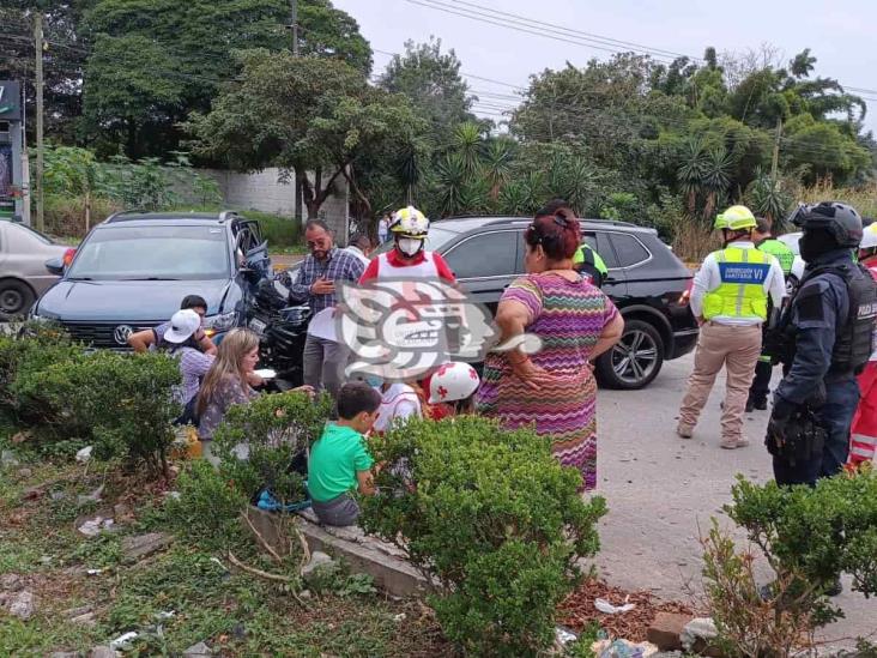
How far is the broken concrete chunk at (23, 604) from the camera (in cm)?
373.4
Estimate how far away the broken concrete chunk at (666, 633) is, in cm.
326.8
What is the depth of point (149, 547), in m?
4.29
